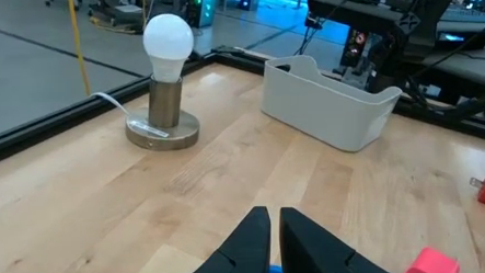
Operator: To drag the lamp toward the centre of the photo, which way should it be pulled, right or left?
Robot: right
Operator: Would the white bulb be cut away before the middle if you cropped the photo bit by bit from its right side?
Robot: no
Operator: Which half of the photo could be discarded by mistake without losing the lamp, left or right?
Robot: right
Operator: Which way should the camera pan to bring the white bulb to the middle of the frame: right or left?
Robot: left
